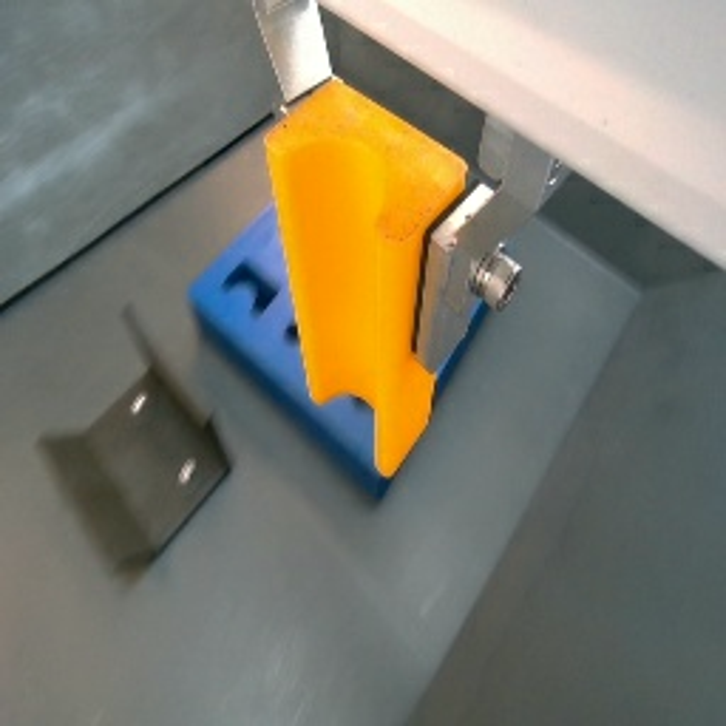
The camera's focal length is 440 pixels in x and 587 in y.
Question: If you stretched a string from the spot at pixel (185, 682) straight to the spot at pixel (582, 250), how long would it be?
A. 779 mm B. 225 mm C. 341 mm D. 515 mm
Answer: D

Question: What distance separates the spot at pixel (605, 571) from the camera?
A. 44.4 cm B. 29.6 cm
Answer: B

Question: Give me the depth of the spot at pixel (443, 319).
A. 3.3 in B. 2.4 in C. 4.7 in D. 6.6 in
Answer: C

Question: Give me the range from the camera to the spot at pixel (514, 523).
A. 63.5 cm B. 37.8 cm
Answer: B

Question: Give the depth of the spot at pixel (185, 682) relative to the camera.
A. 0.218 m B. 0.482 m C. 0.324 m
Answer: C

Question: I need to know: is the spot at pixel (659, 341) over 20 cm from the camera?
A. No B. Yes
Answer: B

